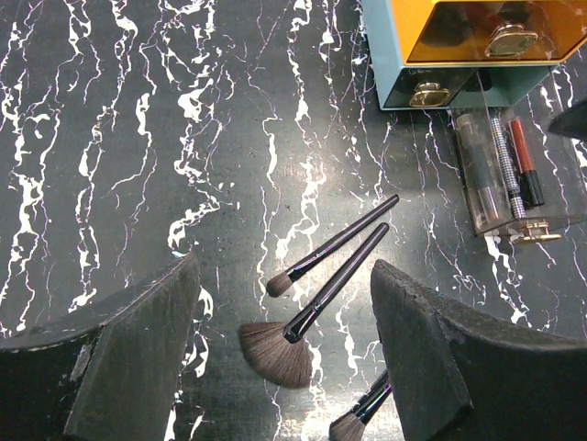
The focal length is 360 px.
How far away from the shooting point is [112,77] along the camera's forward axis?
1.333 ft

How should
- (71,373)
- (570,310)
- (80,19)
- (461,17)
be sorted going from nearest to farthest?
(71,373)
(461,17)
(570,310)
(80,19)

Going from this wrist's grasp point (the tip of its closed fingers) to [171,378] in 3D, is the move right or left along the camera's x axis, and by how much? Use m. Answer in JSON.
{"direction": "left", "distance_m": 0.036}

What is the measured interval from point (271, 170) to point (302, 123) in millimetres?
67

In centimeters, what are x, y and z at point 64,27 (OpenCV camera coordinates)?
(-26.5, -23.3, 42.3)

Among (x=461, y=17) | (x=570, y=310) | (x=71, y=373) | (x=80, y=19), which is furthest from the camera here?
(x=80, y=19)

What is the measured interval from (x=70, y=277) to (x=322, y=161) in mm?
277

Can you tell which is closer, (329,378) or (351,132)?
(329,378)

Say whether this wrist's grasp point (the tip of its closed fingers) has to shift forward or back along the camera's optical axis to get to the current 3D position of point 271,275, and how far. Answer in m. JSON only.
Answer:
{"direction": "forward", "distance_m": 0.202}

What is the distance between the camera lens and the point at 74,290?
33.6cm

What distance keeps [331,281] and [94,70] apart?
0.356 meters

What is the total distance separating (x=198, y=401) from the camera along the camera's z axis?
12.38 inches

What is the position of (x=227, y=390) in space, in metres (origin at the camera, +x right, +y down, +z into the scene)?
(-0.052, 0.149, 0.319)

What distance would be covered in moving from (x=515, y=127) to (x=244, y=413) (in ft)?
1.346

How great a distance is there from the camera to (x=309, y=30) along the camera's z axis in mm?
440

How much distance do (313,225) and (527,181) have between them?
0.237 metres

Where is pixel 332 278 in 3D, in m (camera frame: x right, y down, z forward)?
(0.044, 0.054, 0.346)

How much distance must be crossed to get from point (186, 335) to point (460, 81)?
14.57 inches

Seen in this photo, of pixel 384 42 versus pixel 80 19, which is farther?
pixel 80 19

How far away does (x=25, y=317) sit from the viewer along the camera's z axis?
0.327m

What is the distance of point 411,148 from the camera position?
0.399m

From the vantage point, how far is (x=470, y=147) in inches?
15.49

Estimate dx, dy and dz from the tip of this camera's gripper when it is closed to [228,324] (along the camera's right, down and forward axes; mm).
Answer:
(-52, 76, 186)

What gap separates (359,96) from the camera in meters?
0.416

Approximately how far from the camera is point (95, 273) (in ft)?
1.123

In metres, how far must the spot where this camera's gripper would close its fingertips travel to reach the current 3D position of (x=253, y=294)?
0.203

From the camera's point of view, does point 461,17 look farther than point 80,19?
No
